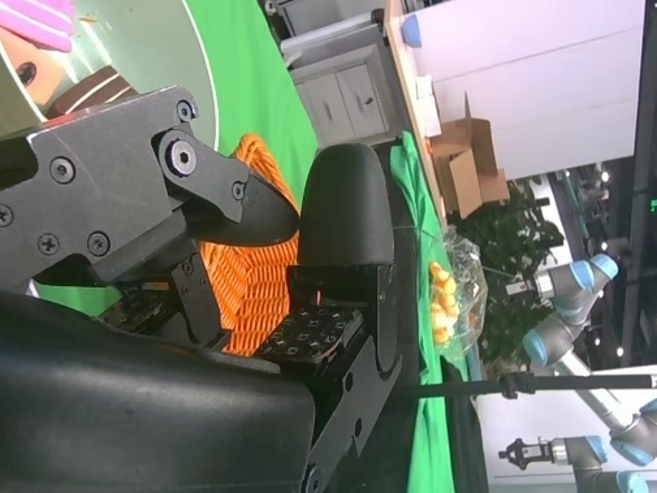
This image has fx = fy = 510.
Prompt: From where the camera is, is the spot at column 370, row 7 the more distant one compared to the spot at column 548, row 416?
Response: Yes.

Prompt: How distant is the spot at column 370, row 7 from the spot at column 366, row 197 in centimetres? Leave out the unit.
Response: 257.4

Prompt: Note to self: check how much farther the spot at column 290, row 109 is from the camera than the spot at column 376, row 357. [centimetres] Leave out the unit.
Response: 69.7

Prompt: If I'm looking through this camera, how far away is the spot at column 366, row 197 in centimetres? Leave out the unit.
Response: 15.2

